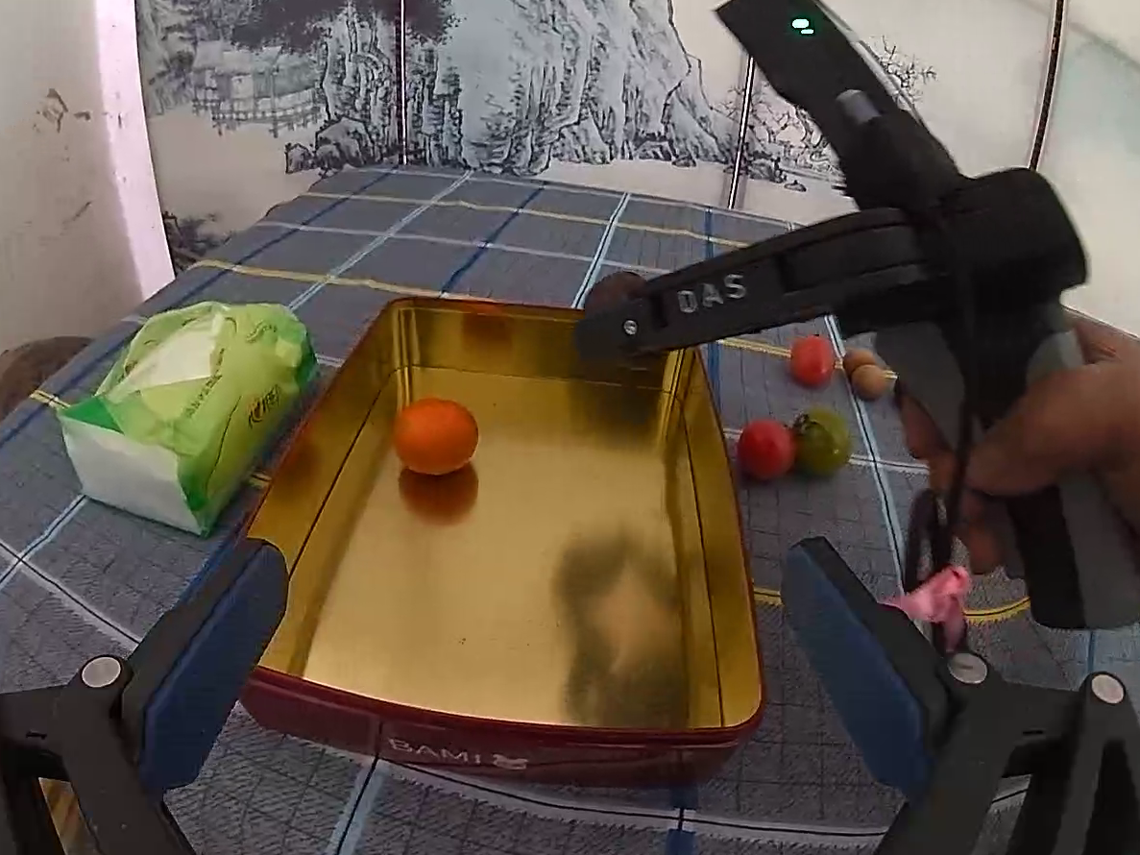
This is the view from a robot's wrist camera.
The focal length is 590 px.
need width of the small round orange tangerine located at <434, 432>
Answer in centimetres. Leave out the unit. 3.9
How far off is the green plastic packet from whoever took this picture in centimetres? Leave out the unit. 24.0
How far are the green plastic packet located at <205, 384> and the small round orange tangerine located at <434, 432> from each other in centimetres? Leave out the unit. 11.0
